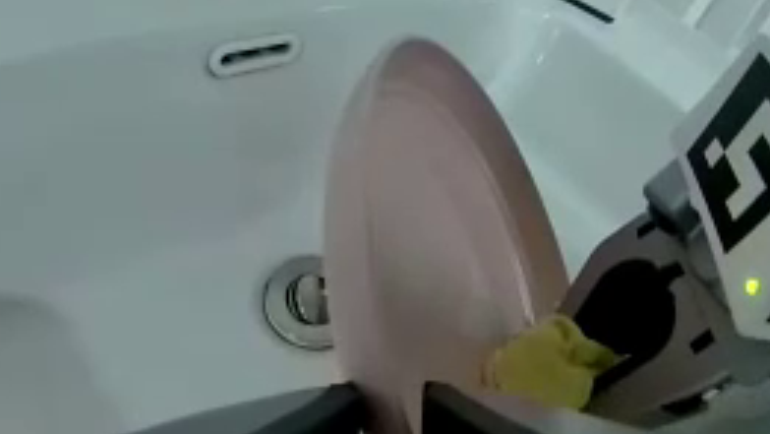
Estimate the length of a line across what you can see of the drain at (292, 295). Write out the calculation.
Physical size ≈ 5.4 cm
Edges: (288, 262), (299, 347)
Size in the image = √((299 − 288)² + (347 − 262)²) = 86 px
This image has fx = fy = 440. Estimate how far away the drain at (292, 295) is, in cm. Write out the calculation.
Depth = focal length × physical size ÷ size in the image = 440 × 5.4 ÷ 86 = 27.6 cm
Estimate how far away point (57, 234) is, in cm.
20.2
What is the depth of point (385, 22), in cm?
28.1
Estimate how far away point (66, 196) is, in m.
0.196
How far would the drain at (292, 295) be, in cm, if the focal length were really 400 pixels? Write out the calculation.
Depth = focal length × physical size ÷ size in the image = 400 × 5.4 ÷ 86 = 25.1 cm
